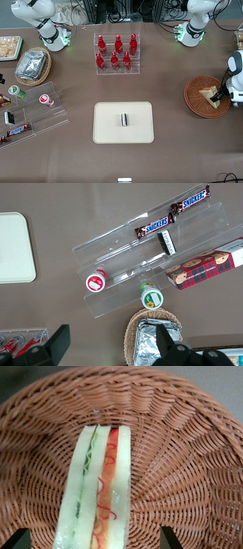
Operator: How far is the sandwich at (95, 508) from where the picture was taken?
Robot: 16.9 cm
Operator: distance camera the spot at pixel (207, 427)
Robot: 19.4 cm
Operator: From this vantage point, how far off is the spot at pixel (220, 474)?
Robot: 22.1 cm
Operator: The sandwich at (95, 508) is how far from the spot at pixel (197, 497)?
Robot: 12.7 cm
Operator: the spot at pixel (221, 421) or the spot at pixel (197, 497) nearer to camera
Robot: the spot at pixel (221, 421)
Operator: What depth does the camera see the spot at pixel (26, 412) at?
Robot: 19.6 cm
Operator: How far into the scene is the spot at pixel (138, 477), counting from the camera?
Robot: 23.9 cm
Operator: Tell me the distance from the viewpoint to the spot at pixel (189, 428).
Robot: 21.3 cm
